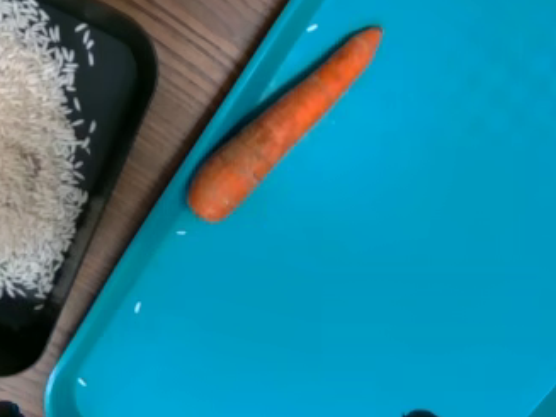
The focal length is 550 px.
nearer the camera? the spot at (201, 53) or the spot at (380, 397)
the spot at (201, 53)

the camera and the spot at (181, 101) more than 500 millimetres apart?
no

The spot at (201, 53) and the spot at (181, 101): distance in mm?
26 millimetres

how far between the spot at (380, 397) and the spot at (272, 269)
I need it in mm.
115 millimetres

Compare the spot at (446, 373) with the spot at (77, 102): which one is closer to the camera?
the spot at (77, 102)

